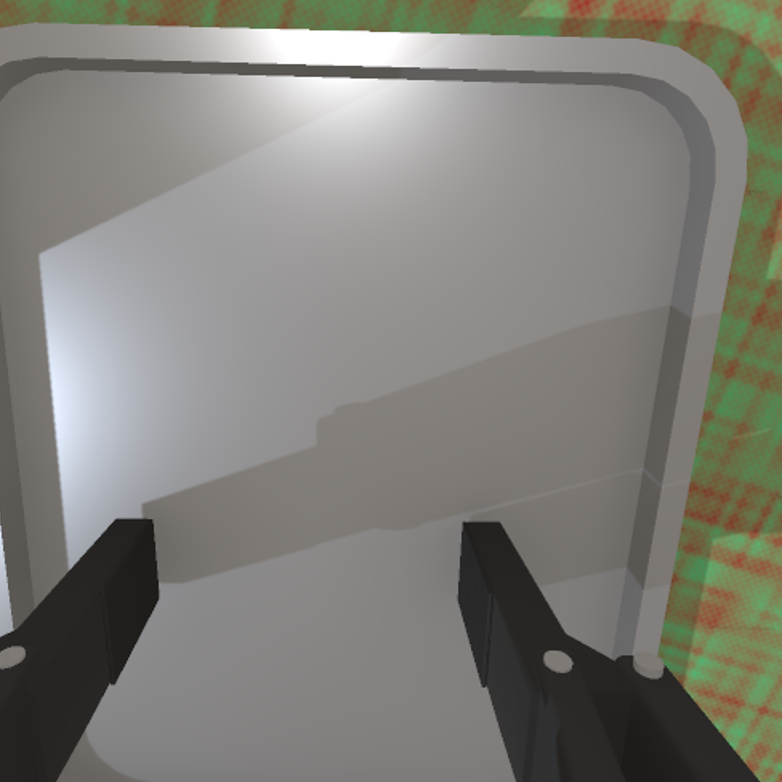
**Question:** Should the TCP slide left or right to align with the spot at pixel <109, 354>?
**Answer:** Left

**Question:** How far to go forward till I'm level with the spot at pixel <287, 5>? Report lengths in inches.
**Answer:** 0.3 inches

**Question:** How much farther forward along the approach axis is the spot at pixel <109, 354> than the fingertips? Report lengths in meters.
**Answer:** 0.005 meters

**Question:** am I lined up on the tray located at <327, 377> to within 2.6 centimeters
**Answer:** No

